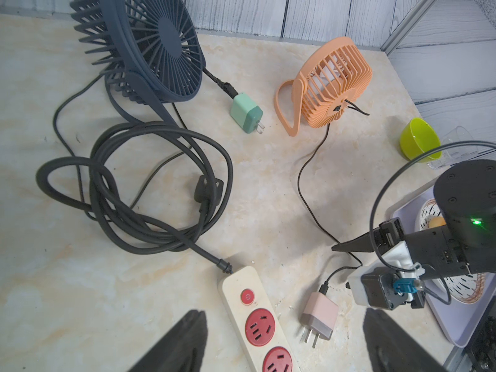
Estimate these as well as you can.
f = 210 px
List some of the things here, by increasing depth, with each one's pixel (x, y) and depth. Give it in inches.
- white power strip: [265, 345], 9.2 in
- pink charger: [320, 314], 11.1 in
- green charger: [245, 111], 12.7 in
- orange desk fan: [337, 73], 13.0 in
- yellow-green cup: [418, 137], 21.9 in

